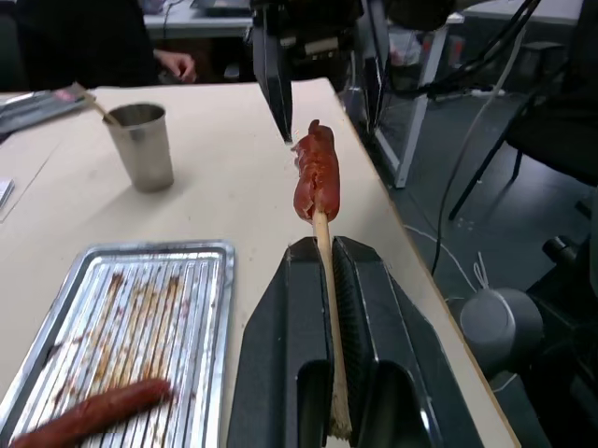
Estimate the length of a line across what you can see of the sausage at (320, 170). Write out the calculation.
Physical span: about 1.5 cm
Opposite edges: (299, 170), (338, 170)
Span in pixels = 338 - 299 = 39 px
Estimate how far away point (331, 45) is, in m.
0.196
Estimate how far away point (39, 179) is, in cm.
44.4
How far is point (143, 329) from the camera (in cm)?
27.7
